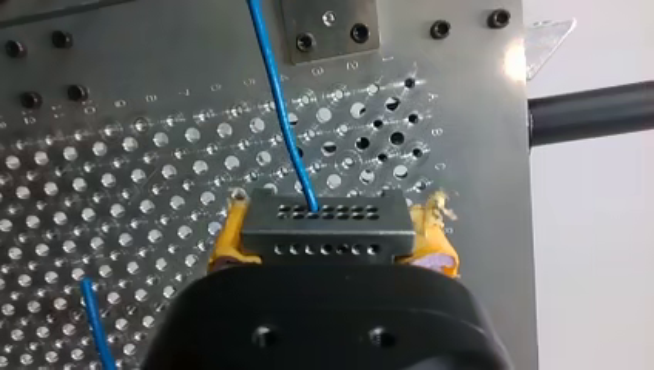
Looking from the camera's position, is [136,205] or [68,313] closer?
[136,205]

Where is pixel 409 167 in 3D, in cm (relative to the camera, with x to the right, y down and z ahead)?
(5.0, -1.4, 27.3)

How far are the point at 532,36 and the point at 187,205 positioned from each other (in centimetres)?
22.8

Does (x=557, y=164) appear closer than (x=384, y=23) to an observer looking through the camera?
No

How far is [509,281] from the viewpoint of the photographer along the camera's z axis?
28.7cm

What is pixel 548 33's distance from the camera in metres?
0.262

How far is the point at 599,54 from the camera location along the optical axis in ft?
0.930

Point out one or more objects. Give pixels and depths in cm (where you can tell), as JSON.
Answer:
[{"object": "blue cable", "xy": [281, 116]}, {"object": "connector", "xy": [324, 227], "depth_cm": 11.5}]

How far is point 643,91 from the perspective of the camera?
11.07 inches

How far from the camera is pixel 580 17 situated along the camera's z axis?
0.277m

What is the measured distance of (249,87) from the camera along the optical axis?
0.269 metres

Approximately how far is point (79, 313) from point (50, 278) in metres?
0.031

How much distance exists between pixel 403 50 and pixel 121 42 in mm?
162

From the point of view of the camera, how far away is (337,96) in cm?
26.6

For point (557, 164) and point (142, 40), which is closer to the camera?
point (142, 40)

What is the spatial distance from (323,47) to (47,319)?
0.876ft

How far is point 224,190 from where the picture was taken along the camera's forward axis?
0.287m

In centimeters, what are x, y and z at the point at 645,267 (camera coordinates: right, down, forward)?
(21.6, 5.2, 31.2)
